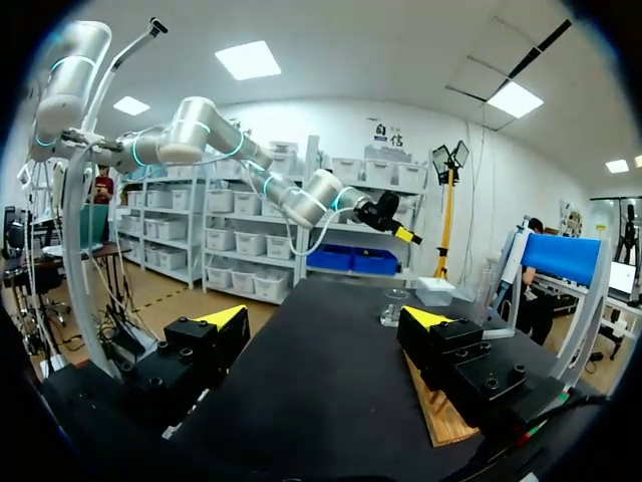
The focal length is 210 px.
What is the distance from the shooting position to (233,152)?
0.618 meters

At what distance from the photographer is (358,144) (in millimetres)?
2395

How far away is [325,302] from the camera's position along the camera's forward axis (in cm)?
61.1

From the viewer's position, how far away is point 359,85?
2060 millimetres

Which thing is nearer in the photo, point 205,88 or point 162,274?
point 205,88

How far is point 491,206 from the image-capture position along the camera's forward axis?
2.234 meters

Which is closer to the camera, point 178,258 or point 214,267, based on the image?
point 214,267

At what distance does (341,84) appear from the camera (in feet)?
6.850

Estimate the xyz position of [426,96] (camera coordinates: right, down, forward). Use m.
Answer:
(1.244, -1.691, 1.975)

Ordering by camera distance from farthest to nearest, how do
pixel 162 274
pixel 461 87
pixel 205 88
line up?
1. pixel 162 274
2. pixel 205 88
3. pixel 461 87

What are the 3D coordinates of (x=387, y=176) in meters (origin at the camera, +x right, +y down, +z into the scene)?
(0.598, -0.562, 1.921)

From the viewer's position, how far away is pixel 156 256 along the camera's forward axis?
2324 mm

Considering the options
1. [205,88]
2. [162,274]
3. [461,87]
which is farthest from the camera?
[162,274]

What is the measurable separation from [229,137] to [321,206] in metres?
0.371

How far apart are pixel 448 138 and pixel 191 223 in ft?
11.214

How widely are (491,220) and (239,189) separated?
3.419 m

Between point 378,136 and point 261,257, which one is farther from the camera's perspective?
point 378,136

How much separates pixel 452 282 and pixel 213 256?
3.074 metres

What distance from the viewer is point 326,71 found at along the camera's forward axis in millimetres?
1854

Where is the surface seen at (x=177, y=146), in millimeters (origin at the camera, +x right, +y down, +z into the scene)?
(-372, -222, 401)

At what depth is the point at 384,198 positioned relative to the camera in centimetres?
57.1

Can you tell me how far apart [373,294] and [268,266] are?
1.931 metres

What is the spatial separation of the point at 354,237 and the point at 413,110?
6.138 feet
